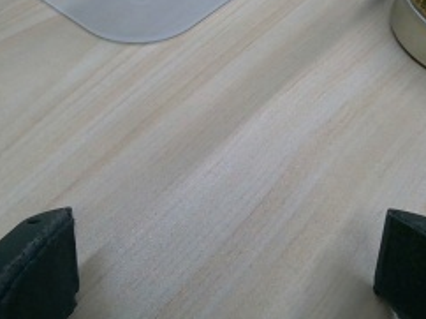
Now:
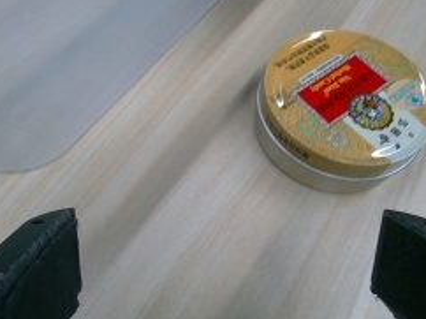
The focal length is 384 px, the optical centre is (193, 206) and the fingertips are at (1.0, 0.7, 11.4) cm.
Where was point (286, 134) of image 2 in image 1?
out of view
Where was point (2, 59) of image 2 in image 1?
out of view
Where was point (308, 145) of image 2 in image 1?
out of view
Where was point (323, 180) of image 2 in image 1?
out of view
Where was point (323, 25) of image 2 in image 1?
out of view
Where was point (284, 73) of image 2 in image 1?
out of view
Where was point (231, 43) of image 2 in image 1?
out of view
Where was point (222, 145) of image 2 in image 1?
[354, 40]
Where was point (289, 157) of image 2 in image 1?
out of view
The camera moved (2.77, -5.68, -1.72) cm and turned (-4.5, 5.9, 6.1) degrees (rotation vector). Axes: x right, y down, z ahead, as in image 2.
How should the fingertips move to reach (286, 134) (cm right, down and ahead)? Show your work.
Match in image 1: out of view, so can't triangulate
Estimated depth ≈ 14.5 cm
Right of the camera = (x − centre x) × depth ÷ focal length = (286 − 193) × 14.5 ÷ 384 = 3.5 cm
Down from the camera = (y − centre y) × depth ÷ focal length = (134 − 206) × 14.5 ÷ 384 = -2.7 cm
Offset = (right, down, depth) − fingertips = (3.5, -2.7, 14.5) − (1.0, 0.7, 11.4) = (2.5, -3.4, 3.1) cm
Is that point where the fingertips would close? no
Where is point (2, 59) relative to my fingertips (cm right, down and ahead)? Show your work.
Match in image 1: out of view, so can't triangulate
Estimated depth ≈ 18.1 cm
Right of the camera = (x − centre x) × depth ÷ focal length = (2 − 193) × 18.1 ÷ 384 = -9.0 cm
Down from the camera = (y − centre y) × depth ÷ focal length = (59 − 206) × 18.1 ÷ 384 = -6.9 cm
Offset = (right, down, depth) − fingertips = (-9.0, -6.9, 18.1) − (1.0, 0.7, 11.4) = (-10.0, -7.6, 6.7) cm
Is that point where the fingertips would close? no
